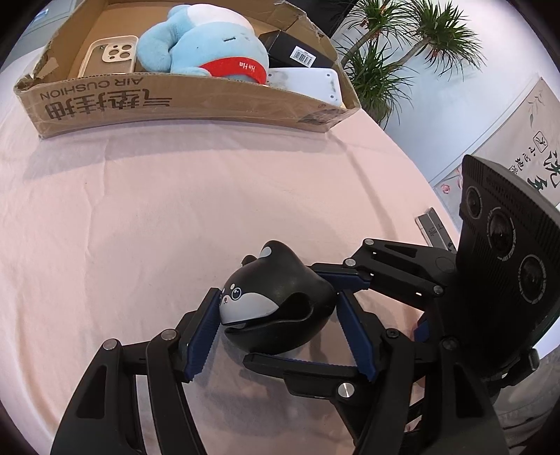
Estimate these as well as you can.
(1) Tell me how far it is between the table at (123,224) and the whale toy at (277,301). (in centimetres) Return JSON.
Solution: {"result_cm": 11.5}
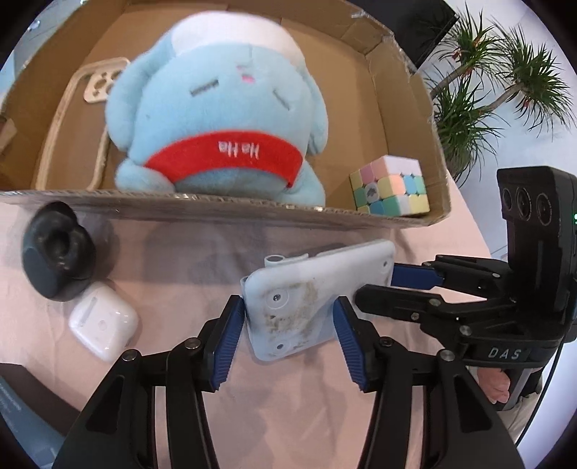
(2) Tell me how far it is between the pastel puzzle cube at (391,191) and the point at (422,161). (in centimetres) Return JSON.
Solution: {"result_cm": 9.5}
